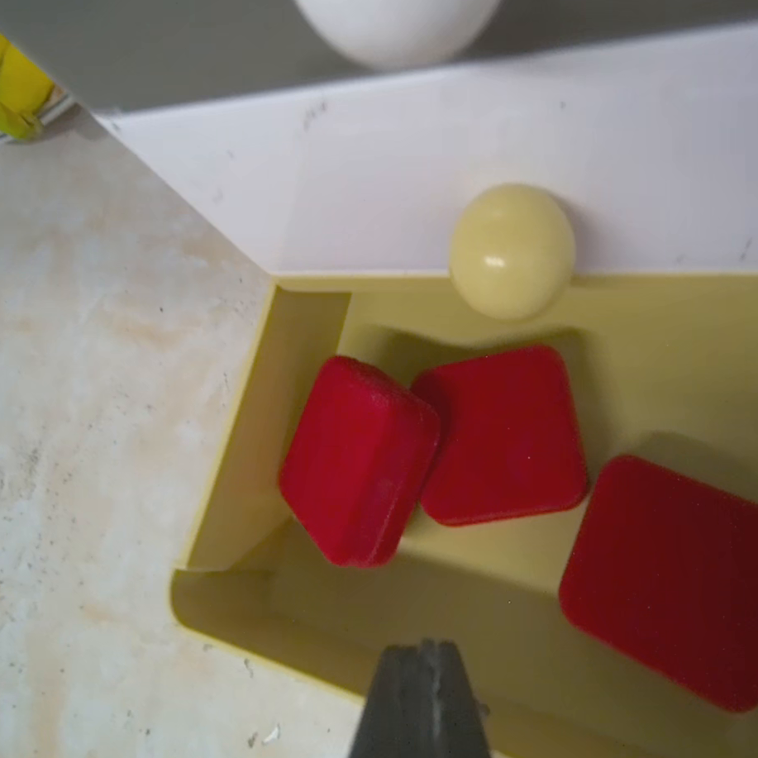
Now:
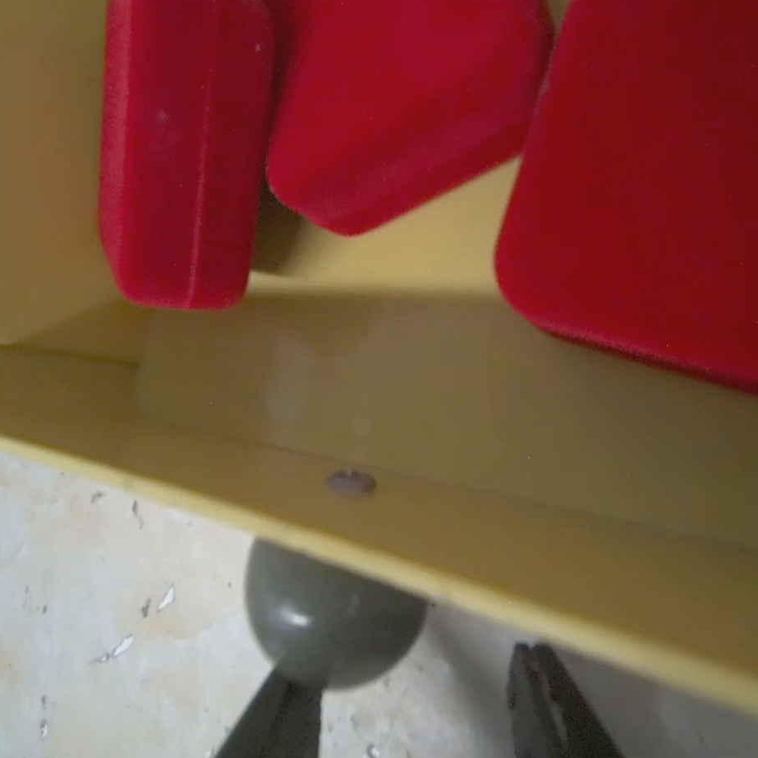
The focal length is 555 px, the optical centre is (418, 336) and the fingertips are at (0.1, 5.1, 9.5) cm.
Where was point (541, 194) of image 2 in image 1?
[585, 569]
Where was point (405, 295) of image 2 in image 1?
[484, 576]
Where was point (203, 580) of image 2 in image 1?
[305, 724]
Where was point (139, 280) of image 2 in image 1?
[345, 555]
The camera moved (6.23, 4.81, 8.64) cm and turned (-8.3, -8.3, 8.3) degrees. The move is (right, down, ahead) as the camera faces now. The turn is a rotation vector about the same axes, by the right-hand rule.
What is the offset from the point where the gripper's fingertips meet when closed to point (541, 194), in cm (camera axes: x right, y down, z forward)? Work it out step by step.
Same point in image 1: (585, 569)
Lens distortion: small, but non-square pixels can throw off triangulation
Depth by eye ≈ 7.9 cm
Right of the camera = (x − centre x) × depth ÷ focal length = (541 − 418) × 7.9 ÷ 555 = 1.8 cm
Down from the camera = (y − centre y) × depth ÷ focal length = (194 − 336) × 7.9 ÷ 555 = -2.0 cm
Offset = (right, down, depth) − fingertips = (1.8, -2.0, 7.9) − (0.1, 5.1, 9.5) = (1.7, -7.1, -1.6) cm
Between the fingers? no
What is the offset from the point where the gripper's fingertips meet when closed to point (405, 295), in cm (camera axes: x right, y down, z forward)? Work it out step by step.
Same point in image 1: (484, 576)
Lens distortion: small
Without the rotation = (484, 576) rotated by (8.3, 8.3, -8.3) degrees = (590, 474)
Parallax in x = 590 − 405 = 185 px
Pixels from centre = 590 − 418 = 172 px
Depth = (focal length × move right − pixels from centre × move ahead) ÷ parallax = (555 × 6.23 − 172 × 8.64) ÷ 185 = (3457.65 − 1486.08) ÷ 185 = 1971.57 ÷ 185 = 10.7 cm
Right of the camera = (x − centre x) × depth ÷ focal length = (405 − 418) × 10.7 ÷ 555 = -0.3 cm
Down from the camera = (y − centre y) × depth ÷ focal length = (295 − 336) × 10.7 ÷ 555 = -0.8 cm
Offset = (right, down, depth) − fingertips = (-0.3, -0.8, 10.7) − (0.1, 5.1, 9.5) = (-0.4, -5.9, 1.2) cm
Between the fingers? no
